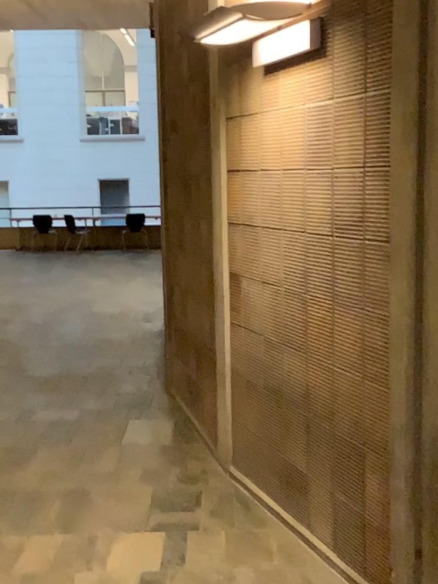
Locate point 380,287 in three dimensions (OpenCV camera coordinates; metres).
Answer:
(0.55, -0.02, 3.21)

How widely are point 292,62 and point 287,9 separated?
0.34 meters

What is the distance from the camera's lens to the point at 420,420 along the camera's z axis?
2972 millimetres

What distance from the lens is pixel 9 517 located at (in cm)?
426

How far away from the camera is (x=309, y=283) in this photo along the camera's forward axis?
3.78 m

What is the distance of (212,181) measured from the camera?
491cm

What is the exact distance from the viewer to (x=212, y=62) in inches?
191

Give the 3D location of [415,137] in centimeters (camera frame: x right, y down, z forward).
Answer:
(60, -47, 289)

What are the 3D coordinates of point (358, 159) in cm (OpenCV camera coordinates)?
(49, -46, 329)

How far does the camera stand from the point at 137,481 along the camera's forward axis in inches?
186

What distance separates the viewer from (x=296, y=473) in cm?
404

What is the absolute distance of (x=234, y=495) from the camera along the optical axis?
4.57m

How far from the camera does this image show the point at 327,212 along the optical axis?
355 cm
